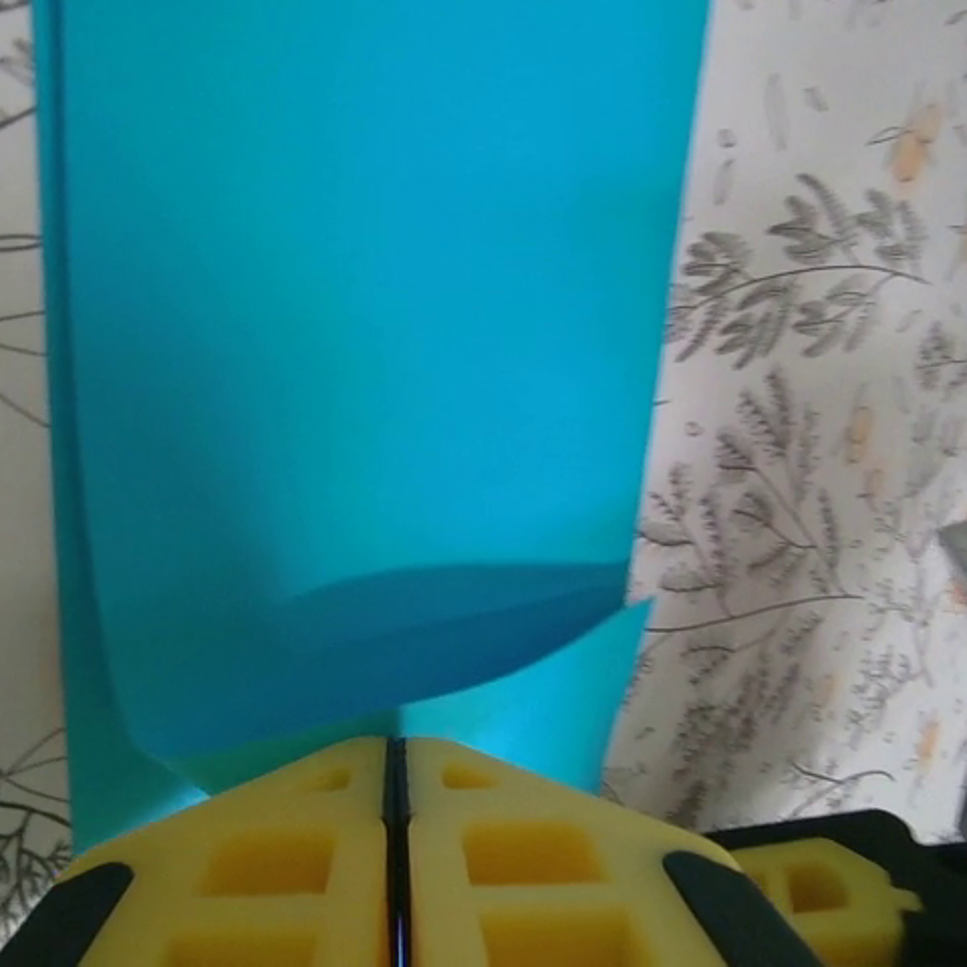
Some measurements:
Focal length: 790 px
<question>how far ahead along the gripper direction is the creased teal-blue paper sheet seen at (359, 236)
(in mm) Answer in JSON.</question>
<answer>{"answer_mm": 29}</answer>
